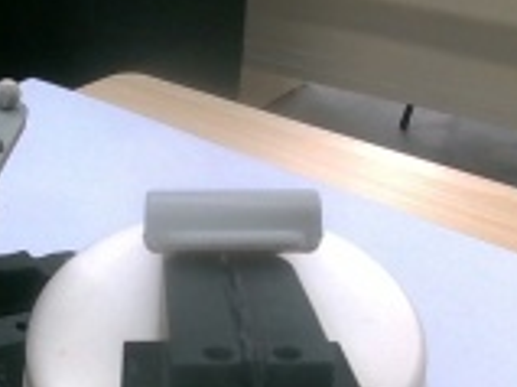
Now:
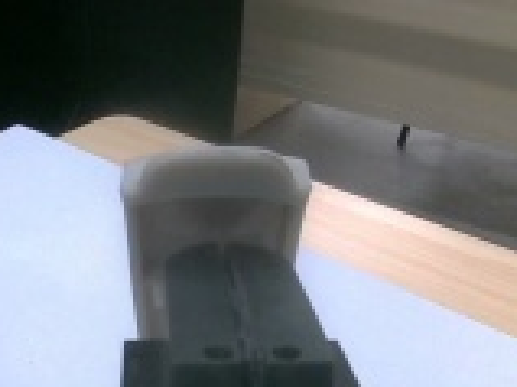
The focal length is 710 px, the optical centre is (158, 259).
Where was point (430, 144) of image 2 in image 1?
[433, 127]
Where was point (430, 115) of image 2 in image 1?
[434, 95]
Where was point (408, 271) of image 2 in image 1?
[407, 203]
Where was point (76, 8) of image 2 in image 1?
out of view
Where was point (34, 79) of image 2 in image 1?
[42, 52]
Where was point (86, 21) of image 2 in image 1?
out of view
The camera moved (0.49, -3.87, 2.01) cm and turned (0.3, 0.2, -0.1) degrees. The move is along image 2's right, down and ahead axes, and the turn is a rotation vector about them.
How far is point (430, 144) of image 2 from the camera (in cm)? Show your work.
Same point in image 1: (433, 127)
Lens distortion: small
With the camera's turn undone = (433, 127) rotated by (-0.3, -0.2, 0.1) degrees = (430, 131)
Parallax in y = 131 − 144 = -13 px
Pixels from centre = 131 − 259 = -128 px
Depth = (focal length × move down − pixels from centre × move ahead) ÷ parallax = (710 × (-3.87) − (-128) × 2.01) ÷ (-13) = (-2747.7 − (-257.28)) ÷ (-13) = -2490.42 ÷ (-13) = 191.6 cm
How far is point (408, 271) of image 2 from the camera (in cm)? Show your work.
Same point in image 1: (407, 203)
Lens distortion: small
With the camera's turn undone = (407, 203) rotated by (-0.3, -0.2, 0.1) degrees = (404, 207)
Parallax in y = 207 − 271 = -64 px
Pixels from centre = 207 − 259 = -52 px
Depth = (focal length × move down − pixels from centre × move ahead) ÷ parallax = (710 × (-3.87) − (-52) × 2.01) ÷ (-64) = (-2747.7 − (-104.52)) ÷ (-64) = -2643.18 ÷ (-64) = 41.3 cm
